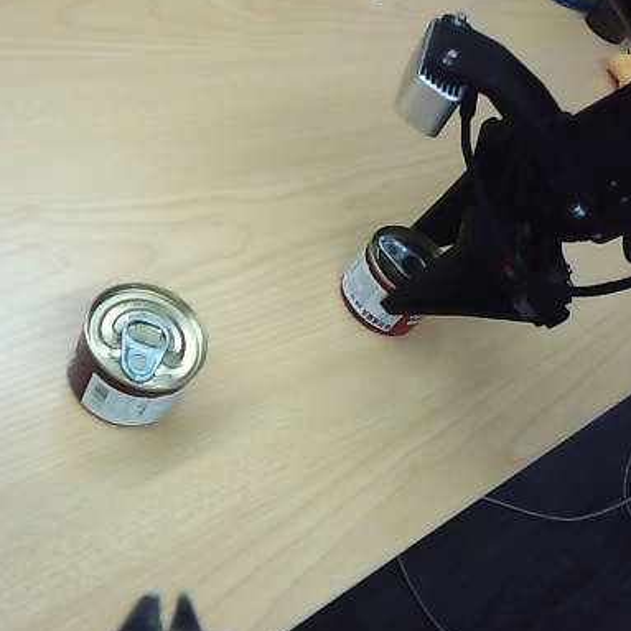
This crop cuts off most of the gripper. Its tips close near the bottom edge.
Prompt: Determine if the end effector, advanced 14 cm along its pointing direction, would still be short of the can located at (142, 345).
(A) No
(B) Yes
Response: B

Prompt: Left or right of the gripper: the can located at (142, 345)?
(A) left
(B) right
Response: A

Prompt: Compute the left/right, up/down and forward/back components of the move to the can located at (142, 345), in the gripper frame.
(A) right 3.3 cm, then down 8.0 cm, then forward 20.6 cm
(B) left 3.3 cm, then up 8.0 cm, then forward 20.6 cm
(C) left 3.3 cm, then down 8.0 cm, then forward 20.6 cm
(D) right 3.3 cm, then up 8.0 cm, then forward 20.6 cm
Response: C

